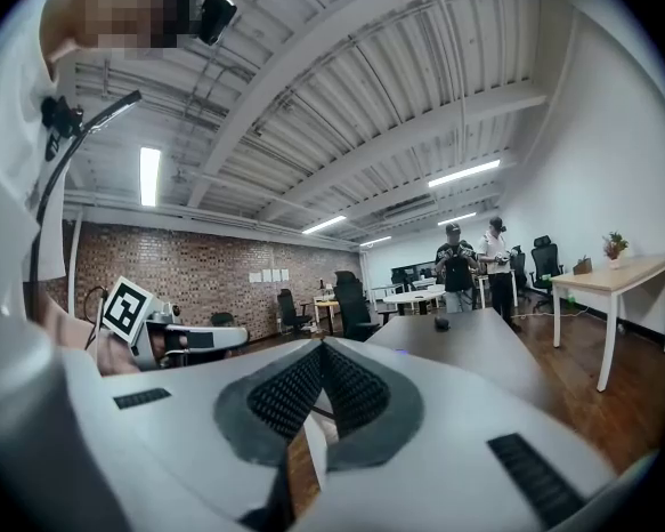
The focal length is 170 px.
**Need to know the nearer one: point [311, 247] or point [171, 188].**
point [171, 188]

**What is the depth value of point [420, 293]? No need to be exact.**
2.5m

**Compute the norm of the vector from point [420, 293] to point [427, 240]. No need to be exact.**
3.6m

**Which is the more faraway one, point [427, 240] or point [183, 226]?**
point [427, 240]

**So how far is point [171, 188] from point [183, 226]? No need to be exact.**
0.8m

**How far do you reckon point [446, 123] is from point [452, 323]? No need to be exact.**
2.2m

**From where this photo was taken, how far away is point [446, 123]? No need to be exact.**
1.5m

